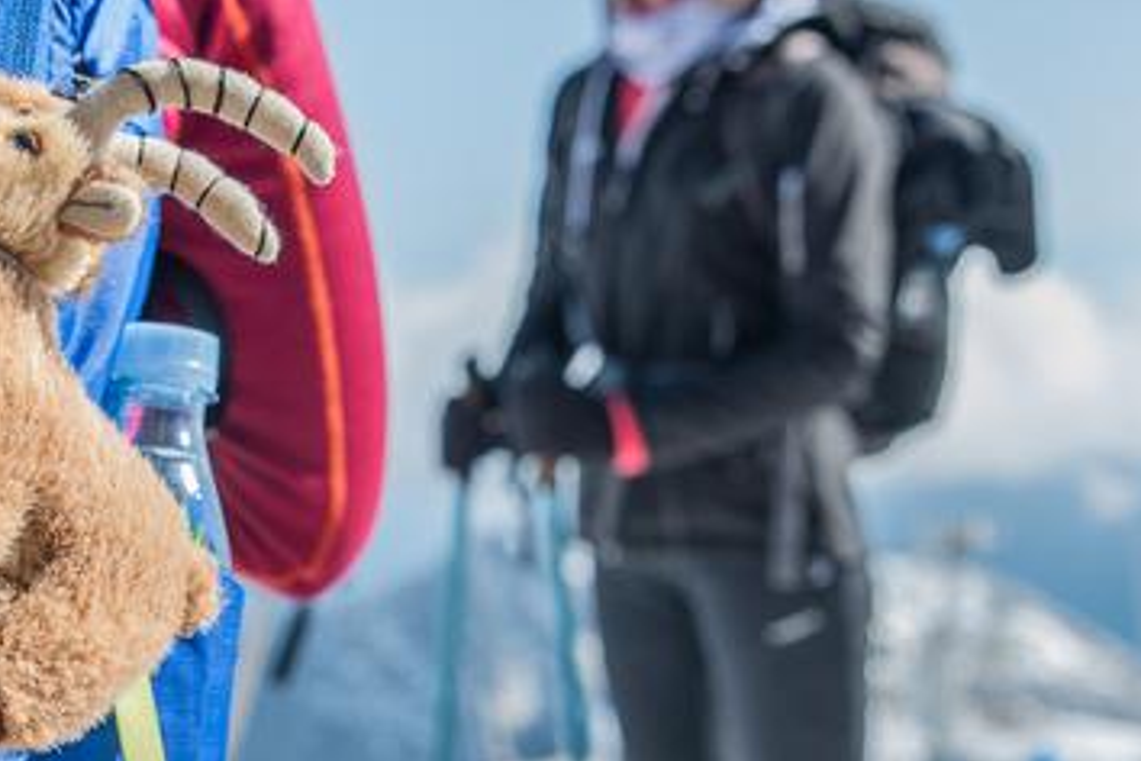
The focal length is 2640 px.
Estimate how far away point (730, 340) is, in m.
2.54
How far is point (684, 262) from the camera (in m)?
2.54
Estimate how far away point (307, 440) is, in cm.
158.3
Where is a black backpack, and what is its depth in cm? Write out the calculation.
Pixel: (929, 204)
Endpoints: (920, 14), (929, 420)
Span in pixels = √((929 - 920)² + (420 - 14)²) = 406 px
Real span ≈ 41.8 cm
Distance from the camera = focal length × real span / span in pixels = 2640 × 41.8 / 406 = 271.8 cm
